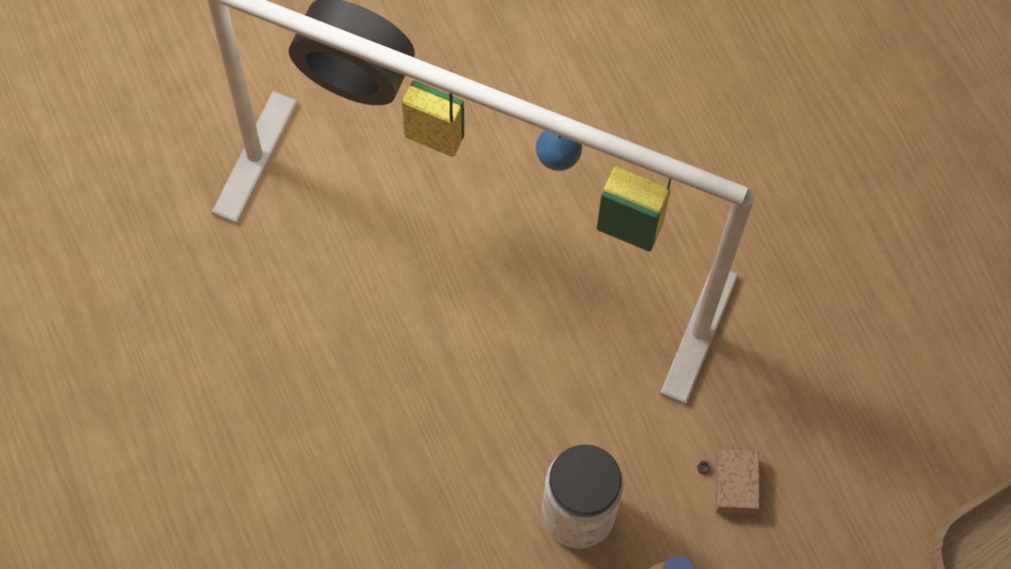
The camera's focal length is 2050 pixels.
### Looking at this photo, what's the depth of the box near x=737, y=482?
2.15 m

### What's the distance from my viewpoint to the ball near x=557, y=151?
1.90 m

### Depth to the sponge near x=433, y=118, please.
1.98 m

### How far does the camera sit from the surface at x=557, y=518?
2.06 m

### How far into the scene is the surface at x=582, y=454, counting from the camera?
2.03 m

